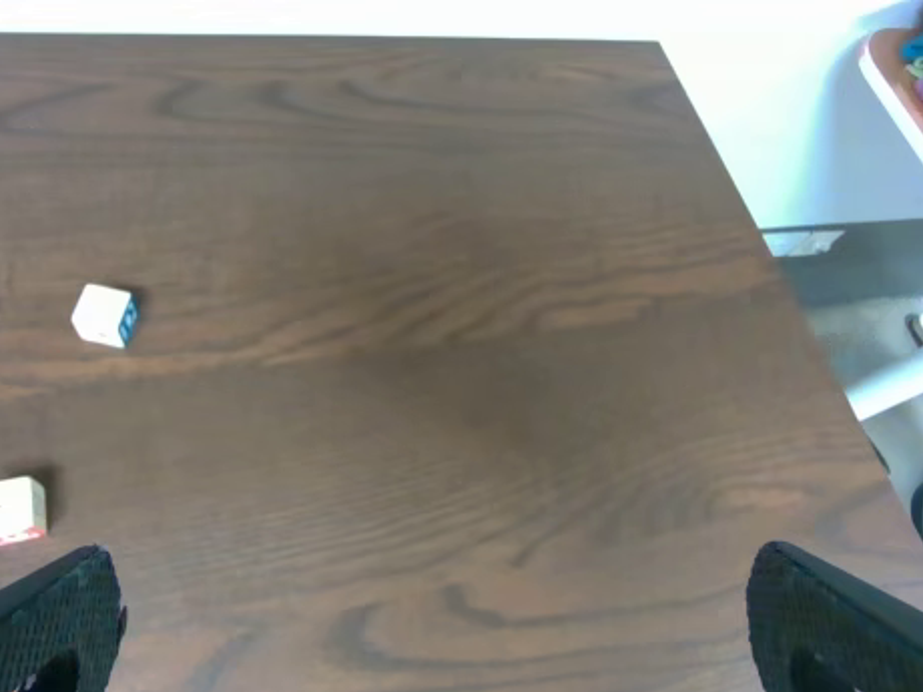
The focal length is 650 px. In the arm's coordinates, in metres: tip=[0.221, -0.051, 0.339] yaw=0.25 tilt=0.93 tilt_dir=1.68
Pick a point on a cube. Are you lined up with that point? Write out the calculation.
Cube: at (105, 313)
Spot straight below the gripper: (314, 677)
Error right in the image ≈ -0.162 m
Error up in the image ≈ 0.217 m
Image right, in the arm's axes = (cos(yaw), sin(yaw)) = (cos(0.25), sin(0.25)) = (0.969, 0.247)
Image up, in the arm's axes = (-sin(yaw), cos(yaw)) = (-0.247, 0.969)
Move = error right * image right + error up * image up = -0.162 * (0.969, 0.247) + 0.217 * (-0.247, 0.969) = (-0.211, 0.170) m
New position = tip + move = (0.221, -0.051) + (-0.211, 0.170) = (0.010, 0.119) m
Distance to move = sqrt((-0.211)^2 + 0.170^2) = 0.271 m
Lined up (within 0.02 m)? 0.271 >= 0.02, so no
